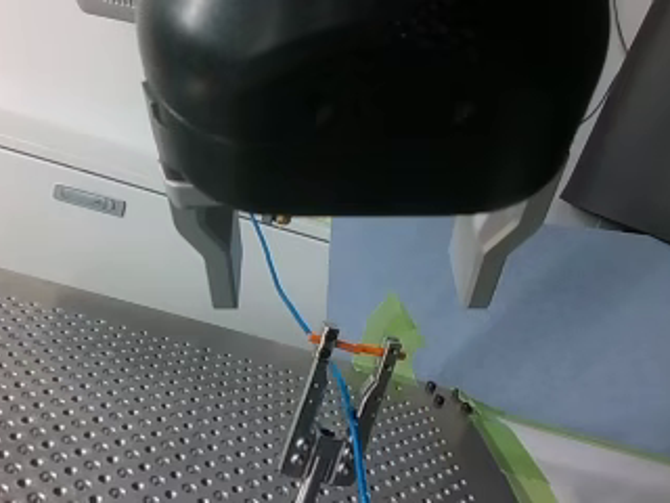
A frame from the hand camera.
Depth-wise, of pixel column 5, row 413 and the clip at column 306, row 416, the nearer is the clip at column 306, row 416.
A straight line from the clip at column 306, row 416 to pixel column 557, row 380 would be 72.4 cm long.
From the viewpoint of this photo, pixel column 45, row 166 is 103.7 cm away.
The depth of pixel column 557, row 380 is 88.4 cm.
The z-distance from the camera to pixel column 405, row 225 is 110.0 cm.
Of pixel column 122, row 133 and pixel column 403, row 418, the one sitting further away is pixel column 122, row 133.
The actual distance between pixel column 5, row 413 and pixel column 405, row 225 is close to 79.4 cm.
